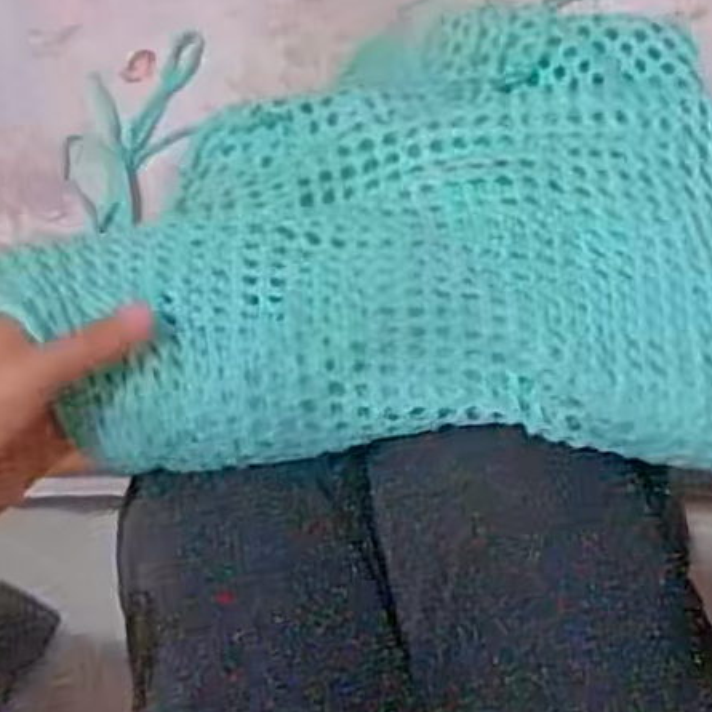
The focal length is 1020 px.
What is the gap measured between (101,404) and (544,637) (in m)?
0.244

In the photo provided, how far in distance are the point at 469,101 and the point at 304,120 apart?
82 mm

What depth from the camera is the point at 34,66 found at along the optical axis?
59.1 cm

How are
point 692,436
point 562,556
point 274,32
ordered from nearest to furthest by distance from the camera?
point 692,436 → point 562,556 → point 274,32

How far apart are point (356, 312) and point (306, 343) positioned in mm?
26

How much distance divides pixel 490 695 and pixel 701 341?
0.658 ft

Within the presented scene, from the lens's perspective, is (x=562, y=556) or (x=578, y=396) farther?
(x=562, y=556)

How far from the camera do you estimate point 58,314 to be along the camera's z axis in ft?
1.466

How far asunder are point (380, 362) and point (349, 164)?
4.08 inches

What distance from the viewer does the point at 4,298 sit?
0.449m

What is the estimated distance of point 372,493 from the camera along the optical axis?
0.511 metres

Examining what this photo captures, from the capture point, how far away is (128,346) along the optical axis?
451mm

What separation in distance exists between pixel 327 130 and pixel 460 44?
96mm

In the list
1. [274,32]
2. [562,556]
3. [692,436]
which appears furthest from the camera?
[274,32]

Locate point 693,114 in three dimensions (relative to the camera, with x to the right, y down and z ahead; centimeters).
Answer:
(16.0, -11.4, 48.4)

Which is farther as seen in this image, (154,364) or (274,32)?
(274,32)

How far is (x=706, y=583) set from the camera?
89.8 cm

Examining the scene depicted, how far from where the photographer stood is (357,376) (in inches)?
17.85

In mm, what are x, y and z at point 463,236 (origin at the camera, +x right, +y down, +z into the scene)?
(48, -54, 463)

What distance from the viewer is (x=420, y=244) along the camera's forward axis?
46.3cm

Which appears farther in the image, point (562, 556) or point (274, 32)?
point (274, 32)

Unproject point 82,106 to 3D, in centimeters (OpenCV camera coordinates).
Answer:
(-15.0, -13.7, 58.1)

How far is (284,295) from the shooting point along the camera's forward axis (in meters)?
0.460
